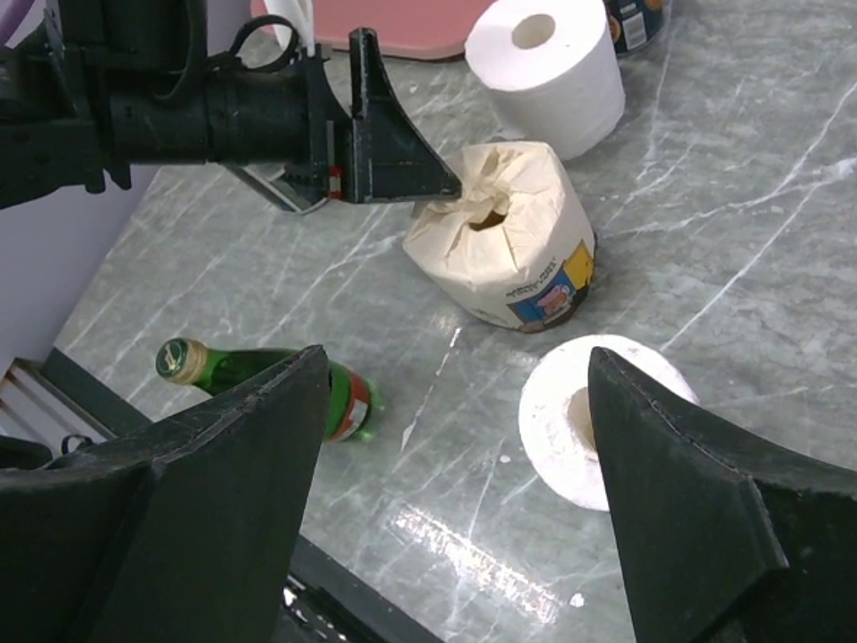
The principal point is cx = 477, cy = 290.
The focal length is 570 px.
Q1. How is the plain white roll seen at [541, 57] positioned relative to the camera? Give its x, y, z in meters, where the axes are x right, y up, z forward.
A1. (0.049, 0.176, 0.429)

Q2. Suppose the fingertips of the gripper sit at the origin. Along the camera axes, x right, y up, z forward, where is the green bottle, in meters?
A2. (-0.169, -0.025, 0.192)

